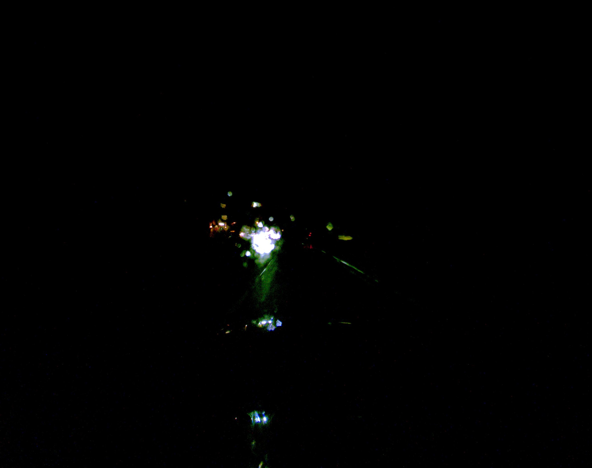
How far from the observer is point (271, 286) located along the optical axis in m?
6.96

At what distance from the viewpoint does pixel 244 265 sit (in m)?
11.2

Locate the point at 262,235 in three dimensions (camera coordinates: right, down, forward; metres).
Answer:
(-10.28, 0.67, 60.46)

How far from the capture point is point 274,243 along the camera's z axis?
7704cm

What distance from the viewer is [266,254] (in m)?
17.4

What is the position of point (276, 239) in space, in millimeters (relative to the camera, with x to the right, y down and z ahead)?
(-8131, 2255, 77178)

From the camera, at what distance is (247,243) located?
32616mm

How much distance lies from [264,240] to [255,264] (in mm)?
49431

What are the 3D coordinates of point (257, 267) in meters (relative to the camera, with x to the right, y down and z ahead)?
(-1.96, 1.61, 10.25)

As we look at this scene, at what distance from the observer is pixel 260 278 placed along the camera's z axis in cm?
774

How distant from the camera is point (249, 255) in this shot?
16.8 metres

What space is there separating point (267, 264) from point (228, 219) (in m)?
61.6

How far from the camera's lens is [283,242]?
77.4 metres

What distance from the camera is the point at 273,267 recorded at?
1057 cm
